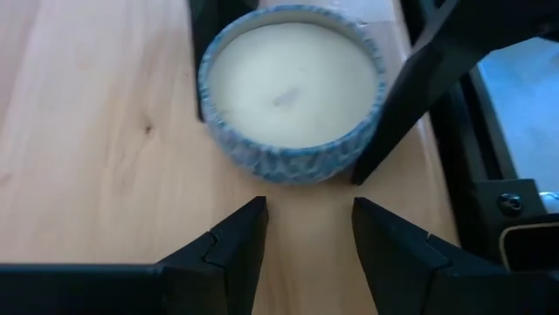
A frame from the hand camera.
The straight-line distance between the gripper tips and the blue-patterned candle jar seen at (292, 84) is 1.9 in.
